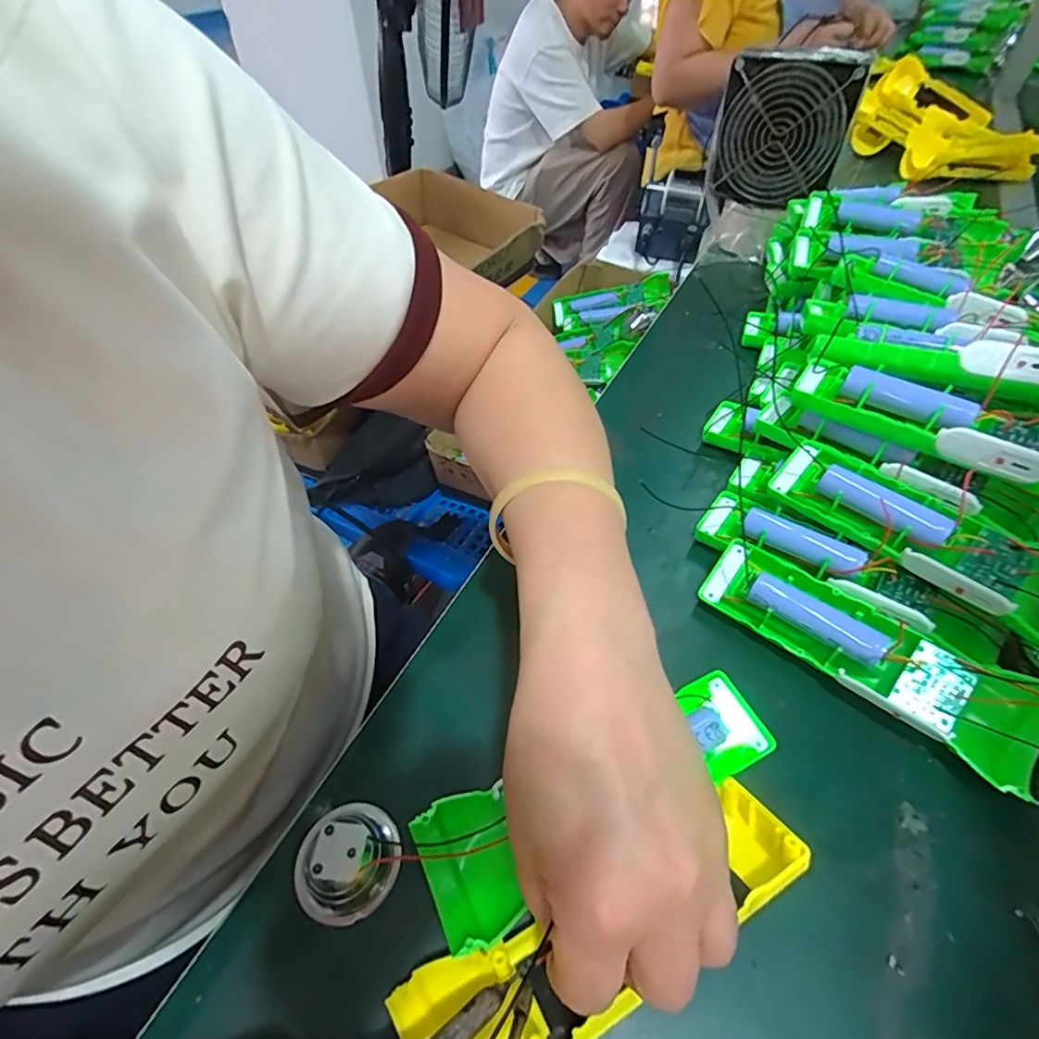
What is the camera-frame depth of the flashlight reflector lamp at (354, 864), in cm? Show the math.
Edge pixels: (350, 803), (349, 926)
Physical size parallel to the image plane: about 5.2 cm
Size in pixels = sqrt((350 - 349)^2 + (926 - 803)^2) = 123 px
Focal length: about 540 px
Depth = focal length * physical size / size in pixels = 540 * 5.2 / 123 = 22.8 cm
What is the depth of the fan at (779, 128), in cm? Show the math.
Edge pixels: (709, 193), (873, 54)
Physical size parallel to the image plane: about 21.5 cm
Size in pixels = sqrt((873 - 709)^2 + (193 - 54)^2) = 215 px
Depth = focal length * physical size / size in pixels = 540 * 21.5 / 215 = 54.0 cm
